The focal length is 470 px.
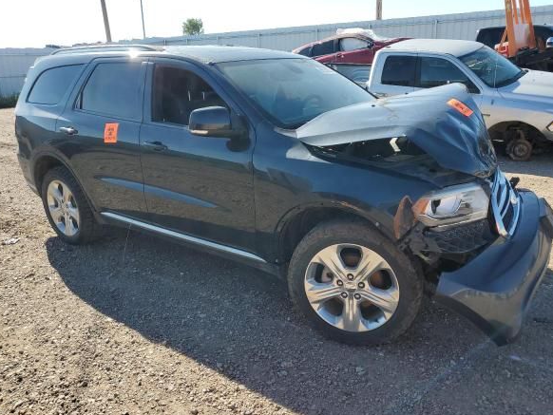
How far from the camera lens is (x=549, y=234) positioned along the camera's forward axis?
9.69 ft

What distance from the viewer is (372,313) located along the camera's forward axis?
9.29ft

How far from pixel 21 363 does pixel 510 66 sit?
770 cm

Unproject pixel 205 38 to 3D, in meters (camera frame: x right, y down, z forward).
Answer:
(-3.59, -8.58, 23.94)

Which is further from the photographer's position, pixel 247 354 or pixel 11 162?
pixel 11 162

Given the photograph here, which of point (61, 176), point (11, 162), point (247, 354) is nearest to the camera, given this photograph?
point (247, 354)

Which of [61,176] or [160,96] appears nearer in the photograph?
[160,96]

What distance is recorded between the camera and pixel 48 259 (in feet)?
14.4

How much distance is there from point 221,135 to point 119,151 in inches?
45.7

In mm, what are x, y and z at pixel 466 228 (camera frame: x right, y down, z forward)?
(1025, 113, 2551)

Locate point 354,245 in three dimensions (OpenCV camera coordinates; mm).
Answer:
(445, 216, 2677)

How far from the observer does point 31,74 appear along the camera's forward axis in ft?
15.7

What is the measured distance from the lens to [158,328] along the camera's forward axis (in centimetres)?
322

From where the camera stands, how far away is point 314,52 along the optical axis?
12298 millimetres

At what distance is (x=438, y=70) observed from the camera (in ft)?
23.5

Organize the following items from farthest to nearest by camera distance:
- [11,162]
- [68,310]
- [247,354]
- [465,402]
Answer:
1. [11,162]
2. [68,310]
3. [247,354]
4. [465,402]

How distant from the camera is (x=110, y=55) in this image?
159 inches

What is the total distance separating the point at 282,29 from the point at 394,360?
20639mm

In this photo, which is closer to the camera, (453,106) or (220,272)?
(453,106)

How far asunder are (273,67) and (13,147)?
27.8 feet

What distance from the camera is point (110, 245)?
4629mm

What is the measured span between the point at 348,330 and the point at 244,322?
0.76m

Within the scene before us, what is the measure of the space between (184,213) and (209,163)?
50 cm
